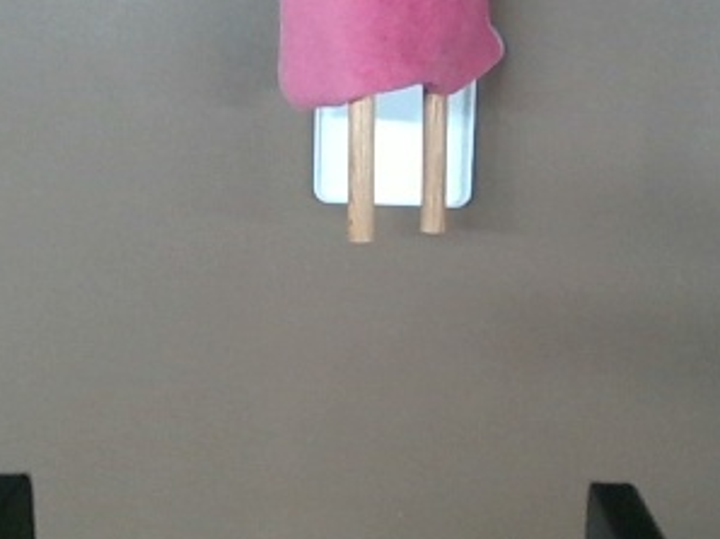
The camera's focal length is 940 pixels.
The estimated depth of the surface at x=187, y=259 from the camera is 25.9 inches.
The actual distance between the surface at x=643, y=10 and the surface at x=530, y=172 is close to 5.1 inches.
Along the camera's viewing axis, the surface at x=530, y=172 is 24.7 inches out.
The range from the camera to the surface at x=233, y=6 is 24.2 inches.
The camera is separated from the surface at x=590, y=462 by 26.4 inches.
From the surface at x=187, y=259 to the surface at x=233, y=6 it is 7.0 inches.
